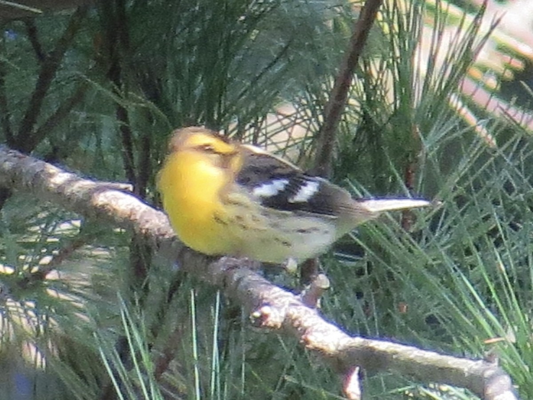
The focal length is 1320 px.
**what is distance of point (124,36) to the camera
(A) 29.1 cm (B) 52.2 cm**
(B) 52.2 cm

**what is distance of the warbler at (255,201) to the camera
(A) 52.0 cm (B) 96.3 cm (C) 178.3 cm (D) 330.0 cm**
(A) 52.0 cm

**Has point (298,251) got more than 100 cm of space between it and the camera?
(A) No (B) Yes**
(A) No

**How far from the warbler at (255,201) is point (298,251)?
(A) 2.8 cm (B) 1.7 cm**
(A) 2.8 cm

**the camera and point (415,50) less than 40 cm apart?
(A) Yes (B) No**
(B) No

